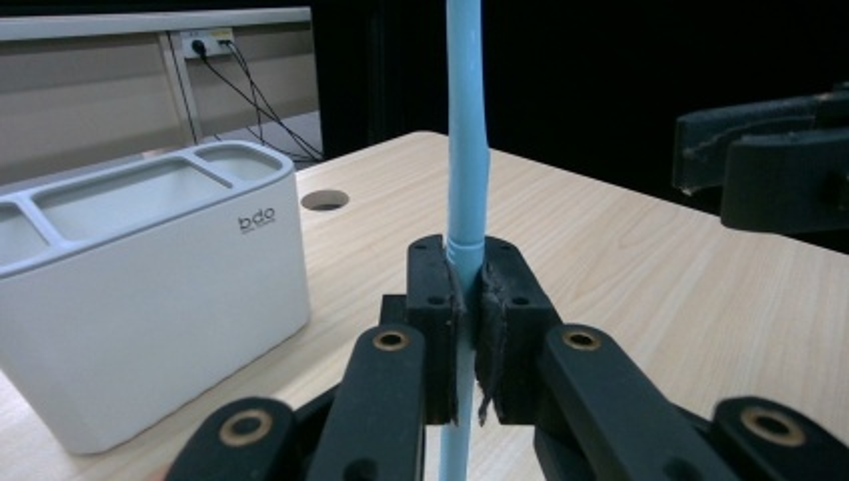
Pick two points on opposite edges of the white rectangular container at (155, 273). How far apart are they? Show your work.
Actual size ≈ 13.3 cm
Opposite edges: (123, 166), (180, 405)
Size in the image = √((180 − 123)² + (405 − 166)²) = 246 px
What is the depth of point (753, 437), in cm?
5.2
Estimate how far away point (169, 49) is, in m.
1.320
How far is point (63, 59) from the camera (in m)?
1.153
